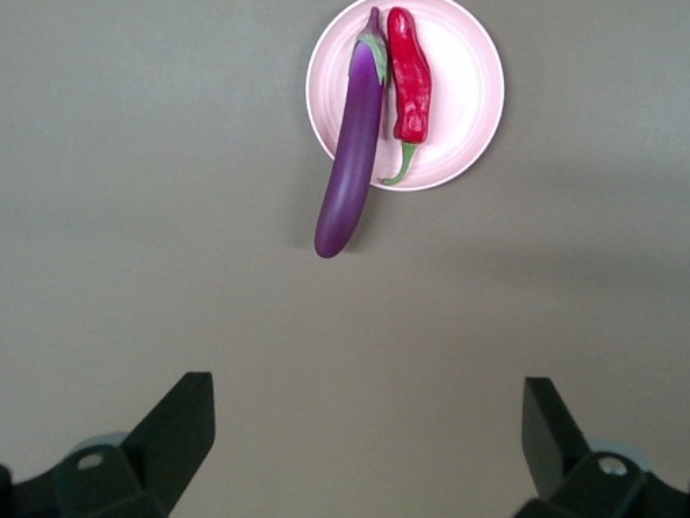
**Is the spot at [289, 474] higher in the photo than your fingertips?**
Nope.

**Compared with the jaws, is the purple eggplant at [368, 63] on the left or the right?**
Left, I think.

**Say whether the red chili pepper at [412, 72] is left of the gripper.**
Nope

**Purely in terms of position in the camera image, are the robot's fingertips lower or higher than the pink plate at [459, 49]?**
In the camera image, the robot's fingertips appear lower than the pink plate at [459, 49].

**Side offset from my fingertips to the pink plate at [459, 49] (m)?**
0.068 m to the right, approximately.

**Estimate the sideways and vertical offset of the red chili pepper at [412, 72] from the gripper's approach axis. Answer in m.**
Move 0.019 m to the right and 0.163 m up.

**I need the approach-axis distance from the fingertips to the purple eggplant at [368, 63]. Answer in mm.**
Roughly 360 mm ahead of the tips.

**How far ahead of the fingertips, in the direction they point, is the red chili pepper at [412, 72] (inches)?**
Still 14.3 in.

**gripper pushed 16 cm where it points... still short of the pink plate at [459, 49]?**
Yep

